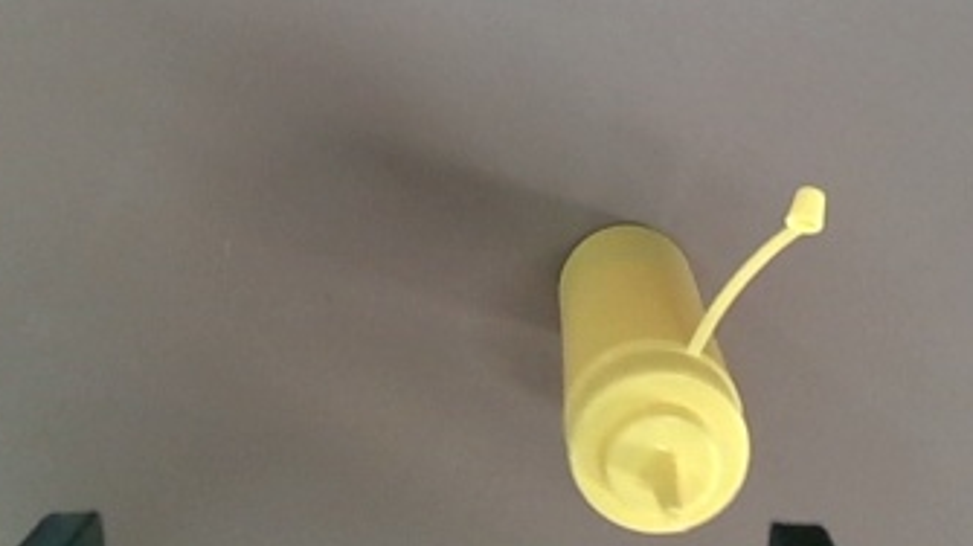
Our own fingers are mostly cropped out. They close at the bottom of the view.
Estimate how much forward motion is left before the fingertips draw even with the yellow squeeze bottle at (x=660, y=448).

20 centimetres.

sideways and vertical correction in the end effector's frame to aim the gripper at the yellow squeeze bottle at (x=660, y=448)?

Aligning the claw with the yellow squeeze bottle at (x=660, y=448) in the gripper frame takes 6 centimetres to the right and 7 centimetres down.

